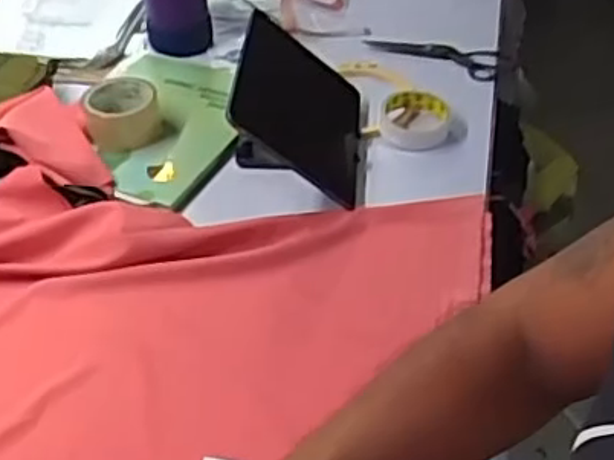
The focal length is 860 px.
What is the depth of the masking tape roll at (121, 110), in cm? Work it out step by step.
Edge pixels: (83, 114), (161, 114)
True size across the view ≈ 9.4 cm
Size in pixels = 161 - 83 = 78 px
Distance from the camera = focal length * true size / size in pixels = 860 * 9.4 / 78 = 103.6 cm
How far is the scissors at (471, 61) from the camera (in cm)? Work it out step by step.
Edge pixels: (365, 44), (499, 61)
True size across the view ≈ 18.6 cm
Size in pixels = sqrt((499 - 365)^2 + (61 - 44)^2) = 135 px
Distance from the camera = focal length * true size / size in pixels = 860 * 18.6 / 135 = 118.5 cm
